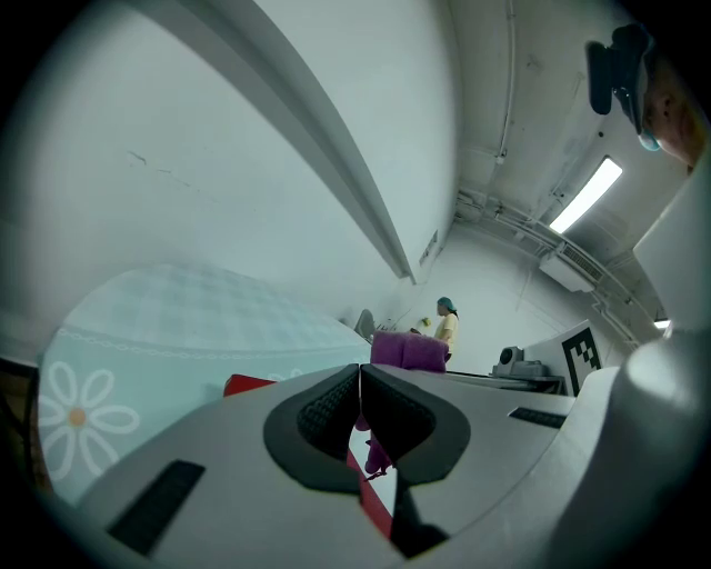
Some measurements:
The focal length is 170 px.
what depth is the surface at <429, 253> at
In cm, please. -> The surface at <429, 253> sits about 247.6 cm away.
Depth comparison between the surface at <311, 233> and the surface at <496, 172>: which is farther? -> The farther one is the surface at <496, 172>.
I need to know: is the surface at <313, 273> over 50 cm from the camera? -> Yes
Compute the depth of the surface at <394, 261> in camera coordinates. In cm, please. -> Somewhere near 195.5 cm.
